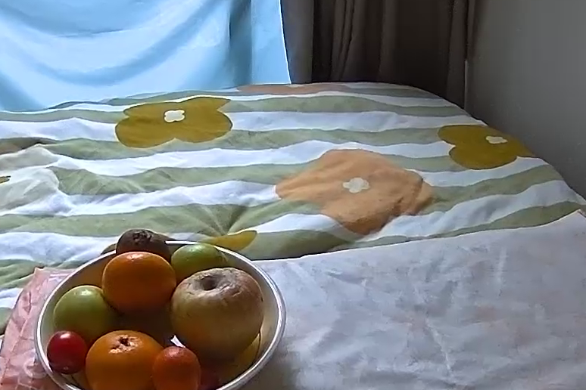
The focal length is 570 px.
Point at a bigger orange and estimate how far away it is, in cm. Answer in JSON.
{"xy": [136, 280], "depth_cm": 43.2}
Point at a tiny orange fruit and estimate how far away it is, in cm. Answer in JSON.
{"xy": [174, 369], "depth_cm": 37.5}
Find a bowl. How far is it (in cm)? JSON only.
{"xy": [271, 307], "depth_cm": 46.5}
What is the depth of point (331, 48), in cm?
163.7
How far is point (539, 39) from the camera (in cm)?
121.8
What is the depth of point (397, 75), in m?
1.65
